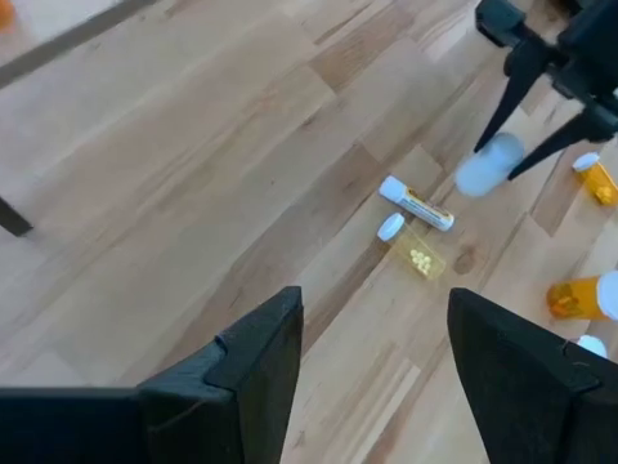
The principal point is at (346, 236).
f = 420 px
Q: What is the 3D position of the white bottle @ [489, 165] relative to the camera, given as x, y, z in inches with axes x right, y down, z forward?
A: (4.9, -2.4, 14.2)
